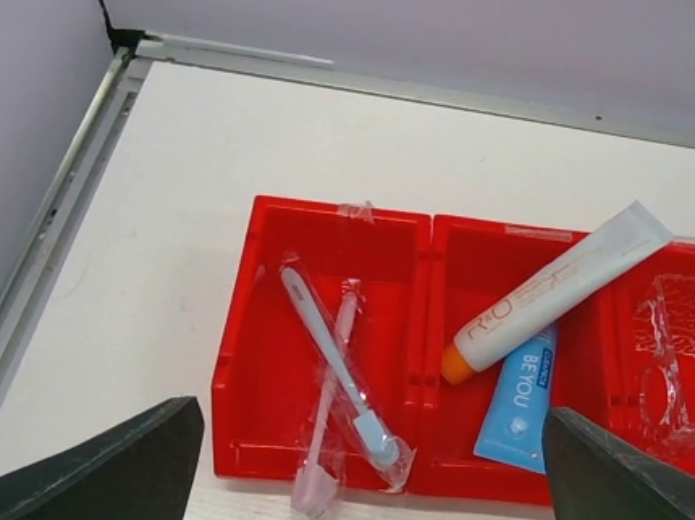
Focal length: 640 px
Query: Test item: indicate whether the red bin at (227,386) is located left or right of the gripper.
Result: left
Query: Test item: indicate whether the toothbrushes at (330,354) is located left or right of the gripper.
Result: left
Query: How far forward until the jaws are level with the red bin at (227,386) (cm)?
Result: 12.9
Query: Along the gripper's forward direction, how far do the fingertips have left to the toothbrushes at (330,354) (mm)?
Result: 180
